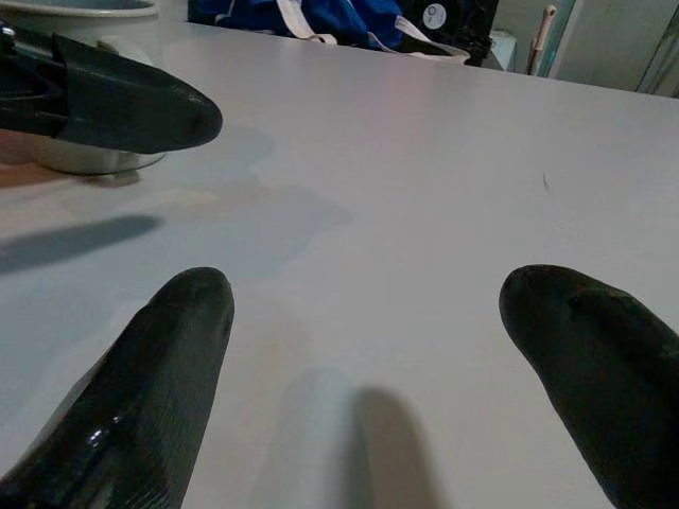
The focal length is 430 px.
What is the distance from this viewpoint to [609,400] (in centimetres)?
7.0

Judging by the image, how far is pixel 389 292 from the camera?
167 mm

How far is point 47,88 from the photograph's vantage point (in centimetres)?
12.5

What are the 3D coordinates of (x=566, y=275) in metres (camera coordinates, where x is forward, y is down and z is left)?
(0.086, 0.005, -0.045)

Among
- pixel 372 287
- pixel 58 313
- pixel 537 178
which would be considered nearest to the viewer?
pixel 58 313

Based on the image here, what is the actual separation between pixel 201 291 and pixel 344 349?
0.07m

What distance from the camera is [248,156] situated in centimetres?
25.3

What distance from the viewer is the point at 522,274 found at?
97mm

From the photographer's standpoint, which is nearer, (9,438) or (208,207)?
(9,438)

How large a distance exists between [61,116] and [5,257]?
0.06 m

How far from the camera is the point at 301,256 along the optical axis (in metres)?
0.18

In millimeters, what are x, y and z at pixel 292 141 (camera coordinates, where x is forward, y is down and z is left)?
(280, -70, 32)

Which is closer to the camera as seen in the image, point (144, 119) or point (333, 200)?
point (144, 119)

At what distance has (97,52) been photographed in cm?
13.5

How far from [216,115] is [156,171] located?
76 mm

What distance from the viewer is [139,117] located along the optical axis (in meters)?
0.14

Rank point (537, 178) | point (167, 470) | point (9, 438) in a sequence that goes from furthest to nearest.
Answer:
1. point (537, 178)
2. point (9, 438)
3. point (167, 470)

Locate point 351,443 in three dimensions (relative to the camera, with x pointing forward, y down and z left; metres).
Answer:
(0.114, 0.052, -0.003)

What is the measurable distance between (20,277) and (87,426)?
12.3 cm

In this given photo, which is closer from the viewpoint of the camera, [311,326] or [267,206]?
[311,326]

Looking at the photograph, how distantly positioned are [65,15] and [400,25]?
2.346 feet

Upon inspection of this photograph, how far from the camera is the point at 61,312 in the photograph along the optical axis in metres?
0.14

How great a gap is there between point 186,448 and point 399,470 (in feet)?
0.20
